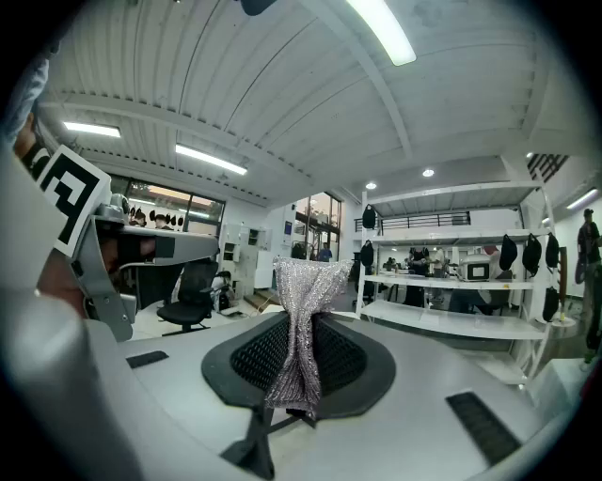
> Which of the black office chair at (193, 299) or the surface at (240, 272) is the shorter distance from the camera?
The black office chair at (193, 299).
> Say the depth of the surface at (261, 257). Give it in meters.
Around 3.686 meters.
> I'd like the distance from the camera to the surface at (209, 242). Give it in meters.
Around 0.139 meters.
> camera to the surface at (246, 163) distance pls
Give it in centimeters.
Around 246.6 centimeters.
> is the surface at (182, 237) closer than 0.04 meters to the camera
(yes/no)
No.
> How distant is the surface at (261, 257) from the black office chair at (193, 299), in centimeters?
Around 236.5 centimeters.
